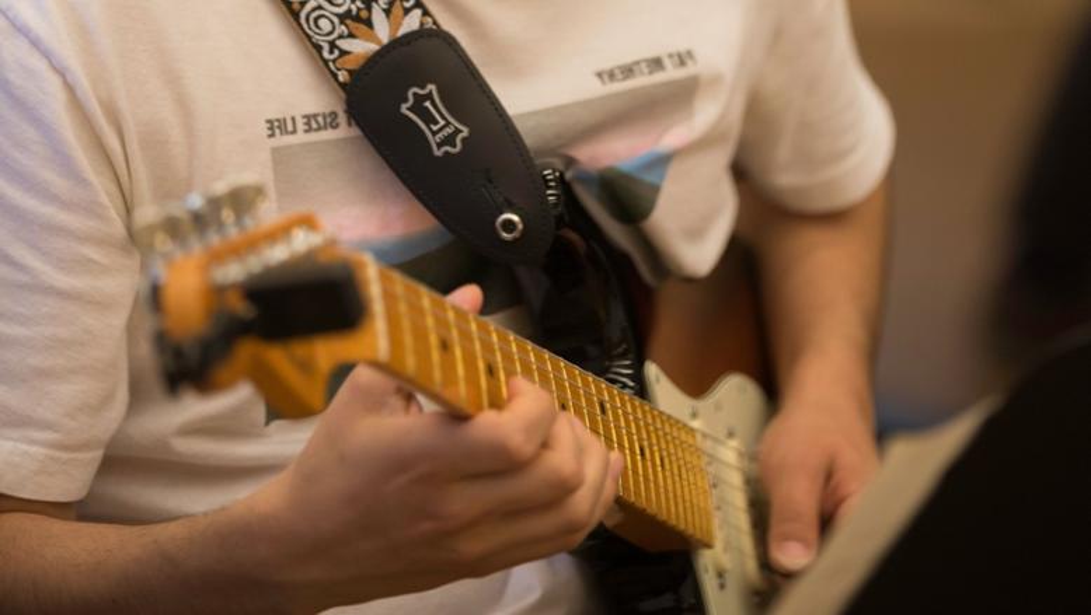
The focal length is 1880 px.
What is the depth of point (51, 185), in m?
1.266
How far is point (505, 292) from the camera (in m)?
1.531
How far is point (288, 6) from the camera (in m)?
1.371
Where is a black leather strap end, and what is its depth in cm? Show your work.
Pixel: (452, 144)
Edge pixels: (379, 49), (541, 259)
Size in pixels = √((541 - 379)² + (259 - 49)²) = 265 px
Real size ≈ 20.2 cm
Distance = focal length × real size / size in pixels = 1880 × 20.2 / 265 = 143.3 cm
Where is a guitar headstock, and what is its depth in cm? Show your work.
Pixel: (246, 293)
Edge pixels: (142, 212), (327, 374)
Size in pixels = √((327 - 142)² + (374 - 212)²) = 246 px
Real size ≈ 13.3 cm
Distance = focal length × real size / size in pixels = 1880 × 13.3 / 246 = 101.6 cm
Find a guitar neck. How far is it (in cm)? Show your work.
Pixel: (499, 356)
Edge pixels: (362, 289), (710, 496)
Size in pixels = √((710 - 362)² + (496 - 289)²) = 405 px
Real size ≈ 26.5 cm
Distance = focal length × real size / size in pixels = 1880 × 26.5 / 405 = 123.0 cm
